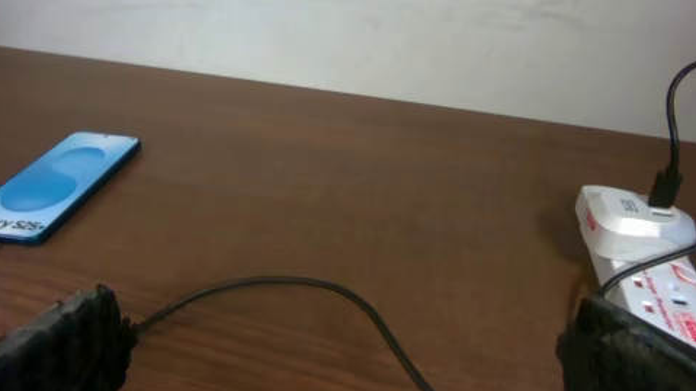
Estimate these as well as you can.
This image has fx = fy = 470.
With 48 cm more along my pointing direction, would I still be short of the white adapter? Write 1 for yes and 0 for no. 0
How far past the fingertips, in the pointing direction, is the phone? Tell me briefly. 23.7 cm more.
